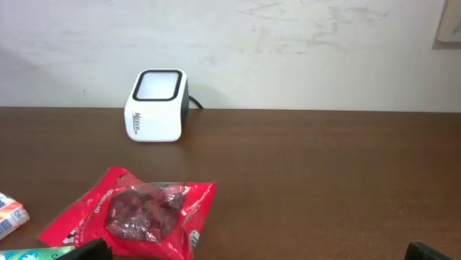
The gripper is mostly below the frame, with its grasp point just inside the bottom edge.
Question: gripper pushed 10 cm where it points... still short of the barcode seen at <3, 226>?
Answer: Yes

Question: how far r the fingers from the red snack bag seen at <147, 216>
In cm, please.
Answer: 22.3 cm.

Question: Side of the barcode seen at <3, 226> with respect to the end effector: left or right?
Answer: Left for the barcode seen at <3, 226>.

